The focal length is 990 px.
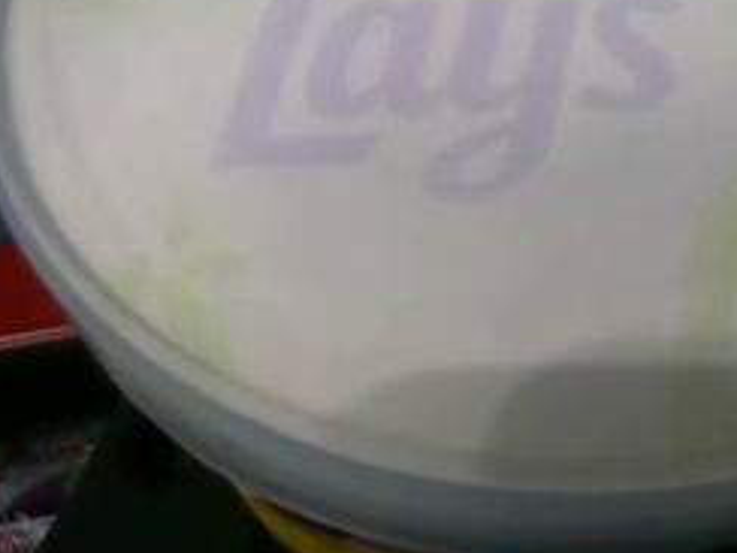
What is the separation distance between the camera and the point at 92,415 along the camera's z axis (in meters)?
0.841

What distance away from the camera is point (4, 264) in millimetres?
377

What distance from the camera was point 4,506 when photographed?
78.3 centimetres

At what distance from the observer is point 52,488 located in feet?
2.584
